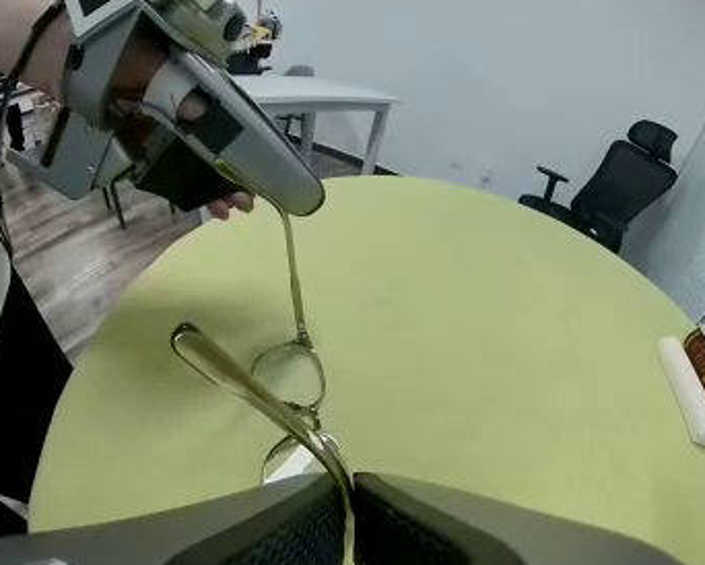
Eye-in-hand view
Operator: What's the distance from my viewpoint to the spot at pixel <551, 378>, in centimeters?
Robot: I'd estimate 26.1 centimeters.
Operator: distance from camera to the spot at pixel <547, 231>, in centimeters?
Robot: Roughly 56.7 centimeters from the viewpoint.
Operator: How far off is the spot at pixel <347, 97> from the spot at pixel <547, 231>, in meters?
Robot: Around 1.021 meters.
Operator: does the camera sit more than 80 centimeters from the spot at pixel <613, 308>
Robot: No
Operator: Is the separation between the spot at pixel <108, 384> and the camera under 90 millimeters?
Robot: No
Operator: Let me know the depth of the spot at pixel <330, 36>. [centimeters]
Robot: Maybe 232.0 centimeters.
